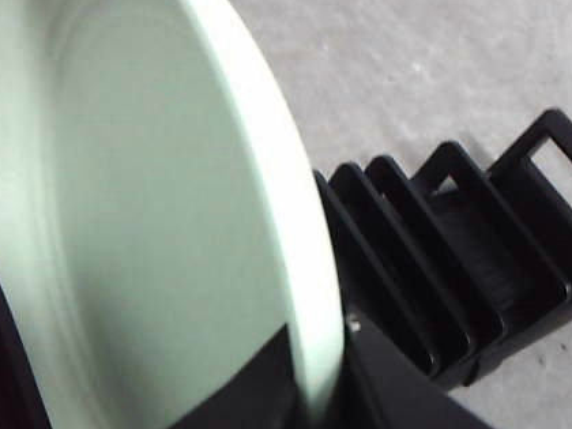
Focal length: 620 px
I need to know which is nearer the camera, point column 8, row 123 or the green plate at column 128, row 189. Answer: The green plate at column 128, row 189
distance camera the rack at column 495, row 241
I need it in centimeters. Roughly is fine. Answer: Around 33 cm
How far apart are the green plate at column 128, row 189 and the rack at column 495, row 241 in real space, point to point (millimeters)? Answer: Around 210 mm
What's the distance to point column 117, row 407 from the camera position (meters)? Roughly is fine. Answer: Around 0.22 m
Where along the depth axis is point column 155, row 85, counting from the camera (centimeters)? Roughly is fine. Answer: Around 17 cm
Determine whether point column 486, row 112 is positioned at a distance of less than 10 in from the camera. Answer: No
